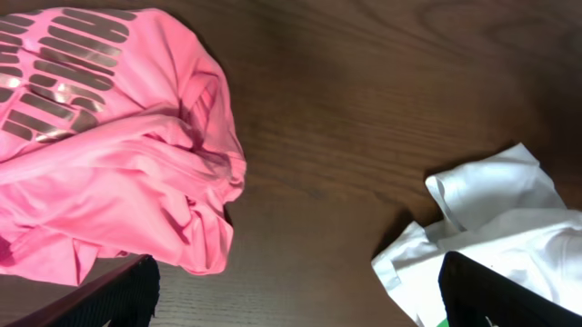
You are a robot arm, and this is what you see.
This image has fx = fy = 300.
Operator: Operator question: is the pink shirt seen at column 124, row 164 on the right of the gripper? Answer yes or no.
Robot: No.
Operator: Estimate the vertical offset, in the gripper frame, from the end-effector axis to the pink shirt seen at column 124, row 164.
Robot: Down 3.4 cm.
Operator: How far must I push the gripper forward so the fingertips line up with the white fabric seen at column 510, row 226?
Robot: Roughly 18.6 cm.
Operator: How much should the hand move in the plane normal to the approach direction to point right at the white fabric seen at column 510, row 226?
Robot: Right 23.8 cm / down 13.0 cm.
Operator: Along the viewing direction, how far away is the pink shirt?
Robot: Roughly 23.9 cm.
